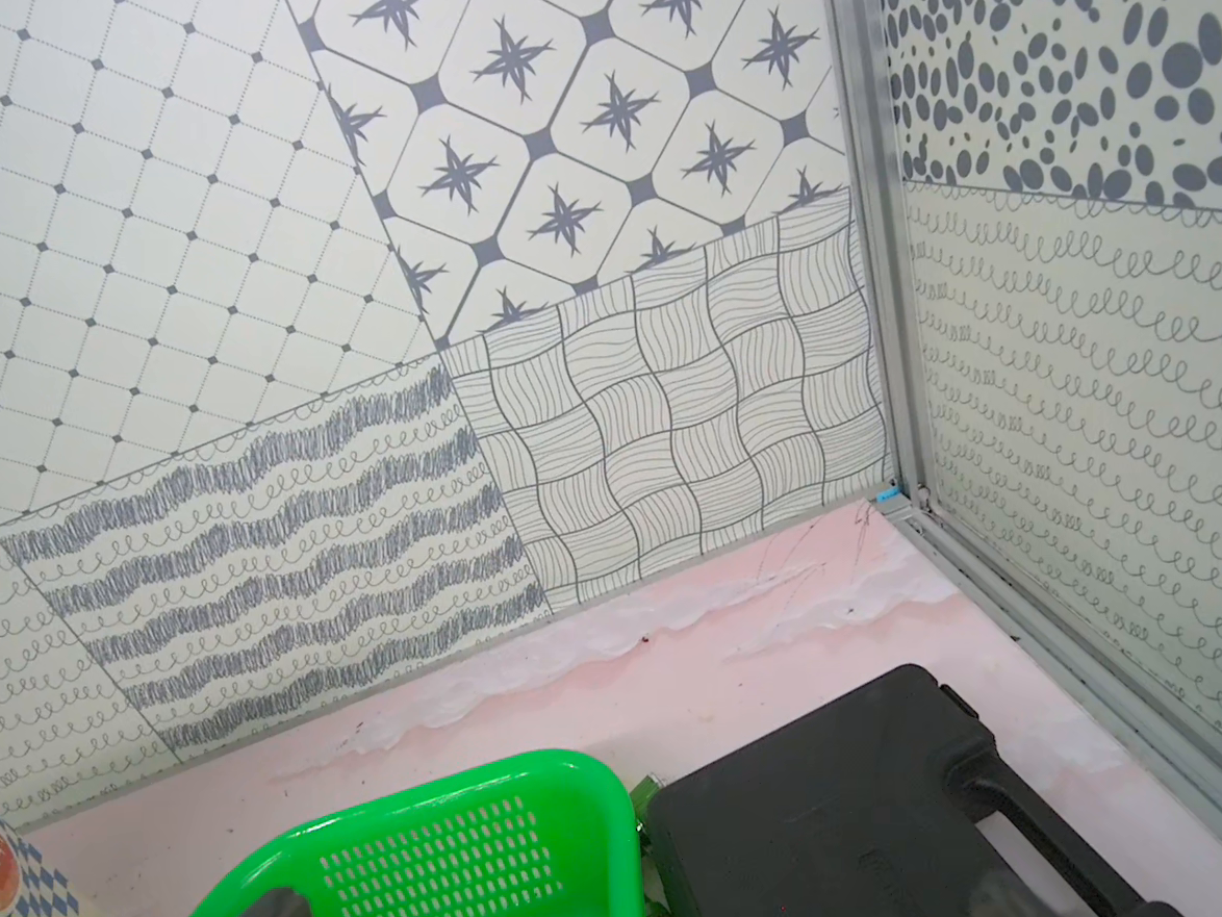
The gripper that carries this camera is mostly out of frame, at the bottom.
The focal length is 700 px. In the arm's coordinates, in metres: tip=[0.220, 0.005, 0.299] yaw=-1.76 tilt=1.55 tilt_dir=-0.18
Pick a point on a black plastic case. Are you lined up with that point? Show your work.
Black plastic case: at (823, 858)
Where the gripper would land if lowered straight down: below the image
Offset right in the image ≈ 0.023 m
Offset up in the image ≈ 0.167 m
Image right, in the arm's axes = (cos(yaw), sin(yaw)) = (cos(-1.76), sin(-1.76)) = (-0.188, -0.982)
Image up, in the arm's axes = (-sin(yaw), cos(yaw)) = (0.982, -0.188)
Move = offset right × image right + offset up × image up = 0.023 × (-0.188, -0.982) + 0.167 × (0.982, -0.188) = (0.160, -0.054) m
Goal = tip + move = (0.220, 0.005) + (0.160, -0.054) = (0.380, -0.049) m
Distance to move = √(0.160² + (-0.054)²) = 0.169 m
Lined up (within 0.02 m)? 0.169 ≥ 0.02, so no
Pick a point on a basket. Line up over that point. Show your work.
Basket: at (469, 884)
Where the gripper would land if lowered straight down: below the image
Offset right in the image ≈ -0.186 m
Offset up in the image ≈ 0.216 m
Image right, in the arm's axes = (cos(yaw), sin(yaw)) = (cos(-1.76), sin(-1.76)) = (-0.188, -0.982)
Image up, in the arm's axes = (-sin(yaw), cos(yaw)) = (0.982, -0.188)
Move = offset right × image right + offset up × image up = -0.186 × (-0.188, -0.982) + 0.216 × (0.982, -0.188) = (0.247, 0.142) m
Goal = tip + move = (0.220, 0.005) + (0.247, 0.142) = (0.467, 0.147) m
Distance to move = √(0.247² + 0.142²) = 0.285 m
Lined up to begin with (within 0.02 m)? 0.285 ≥ 0.02, so no
